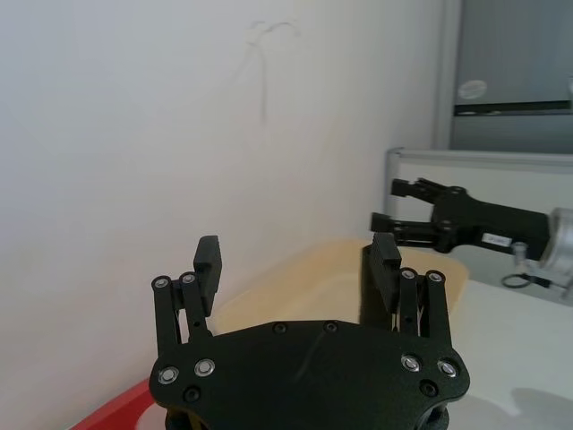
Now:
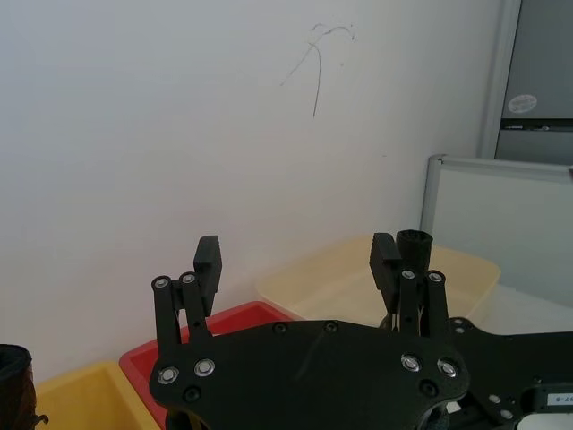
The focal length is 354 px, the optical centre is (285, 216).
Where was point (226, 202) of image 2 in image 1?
[170, 229]
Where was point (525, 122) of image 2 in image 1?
[477, 107]
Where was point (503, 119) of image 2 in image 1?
[455, 106]
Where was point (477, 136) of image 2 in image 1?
[432, 124]
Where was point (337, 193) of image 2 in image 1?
[295, 201]
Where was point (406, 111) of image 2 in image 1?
[360, 107]
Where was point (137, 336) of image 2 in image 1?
[77, 397]
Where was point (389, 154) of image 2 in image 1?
[347, 153]
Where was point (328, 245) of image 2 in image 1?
[290, 257]
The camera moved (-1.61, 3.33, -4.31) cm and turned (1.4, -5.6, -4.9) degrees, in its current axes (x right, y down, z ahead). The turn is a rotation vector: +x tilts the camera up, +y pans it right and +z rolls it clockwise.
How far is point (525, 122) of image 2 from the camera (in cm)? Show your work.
In image 1: (477, 107)
Lens distortion: small
Without the rotation = (477, 107) rotated by (-1.4, 5.6, 4.9) degrees = (532, 129)
Shift in x = 532 − 525 = 7 px, too small to triangulate
Estimated depth ≈ 96.1 cm
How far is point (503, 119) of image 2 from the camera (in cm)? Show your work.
In image 1: (455, 106)
Lens distortion: small
Without the rotation = (455, 106) rotated by (-1.4, 5.6, 4.9) degrees = (507, 127)
Shift in y = 127 − 119 = 8 px, too small to triangulate
Estimated depth ≈ 99.5 cm
